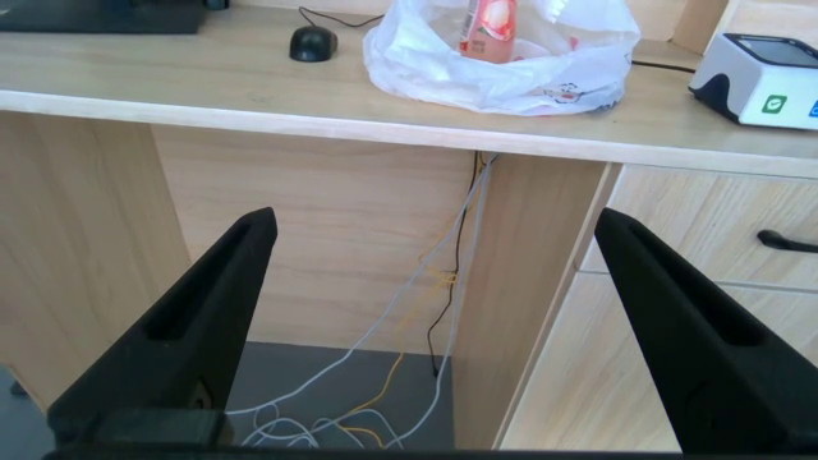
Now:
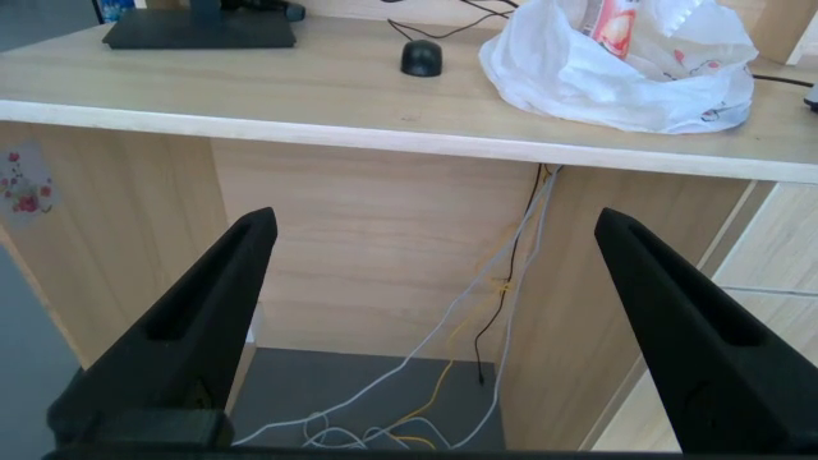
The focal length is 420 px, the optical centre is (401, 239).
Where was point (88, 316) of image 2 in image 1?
[0, 296]
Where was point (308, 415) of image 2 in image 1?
[256, 405]
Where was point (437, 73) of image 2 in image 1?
[325, 58]
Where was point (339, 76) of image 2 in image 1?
[223, 60]
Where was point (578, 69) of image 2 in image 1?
[404, 48]
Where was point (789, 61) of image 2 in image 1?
[704, 52]
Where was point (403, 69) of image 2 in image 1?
[291, 55]
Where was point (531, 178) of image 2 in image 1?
[467, 169]
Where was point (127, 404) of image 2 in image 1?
on the gripper
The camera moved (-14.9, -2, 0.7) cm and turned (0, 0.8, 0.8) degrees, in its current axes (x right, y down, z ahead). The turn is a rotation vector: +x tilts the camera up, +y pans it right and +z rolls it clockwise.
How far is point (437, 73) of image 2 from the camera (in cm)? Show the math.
Same point in image 1: (325, 58)
Lens distortion: small
With the camera's turn undone = (325, 58) rotated by (0, -0.8, -0.8) degrees = (316, 59)
Parallax in x = 316 − 437 = -121 px
Pixels from centre = 316 − 401 = -85 px
Depth = (focal length × move right − pixels from centre × move ahead) ÷ parallax = (420 × (-14.9) − (-85) × 0.7) ÷ (-121) = (-6258 − (-59.5)) ÷ (-121) = -6198.5 ÷ (-121) = 51.2 cm
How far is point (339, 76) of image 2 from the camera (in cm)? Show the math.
Same point in image 1: (223, 60)
Lens distortion: small
With the camera's turn undone = (223, 60) rotated by (0, -0.8, -0.8) degrees = (214, 61)
Parallax in x = 214 − 339 = -125 px
Pixels from centre = 214 − 401 = -187 px
Depth = (focal length × move right − pixels from centre × move ahead) ÷ parallax = (420 × (-14.9) − (-187) × 0.7) ÷ (-125) = (-6258 − (-130.9)) ÷ (-125) = -6127.1 ÷ (-125) = 49.0 cm
